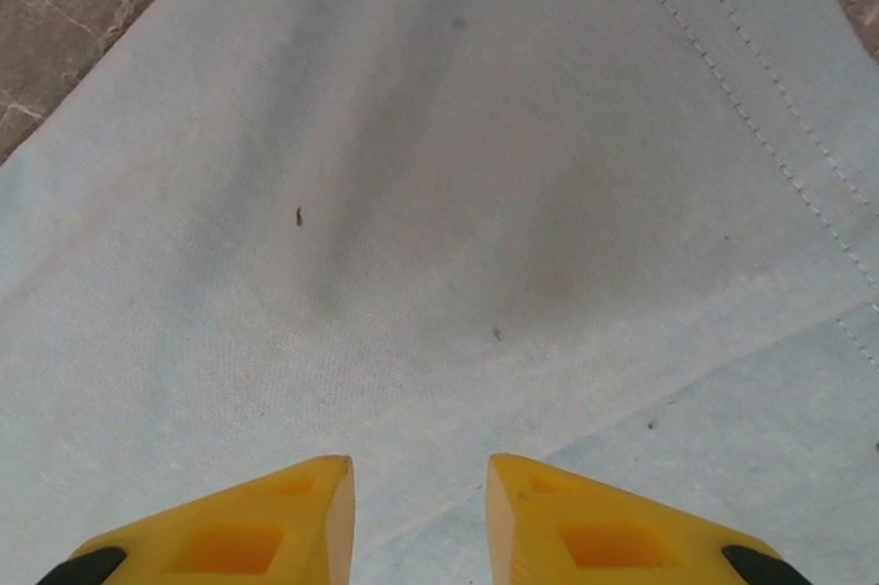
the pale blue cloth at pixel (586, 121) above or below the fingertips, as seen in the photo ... above
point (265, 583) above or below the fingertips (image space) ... below
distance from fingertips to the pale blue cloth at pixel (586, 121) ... 0.075m
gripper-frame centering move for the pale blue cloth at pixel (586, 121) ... right: 0.033m and up: 0.044m
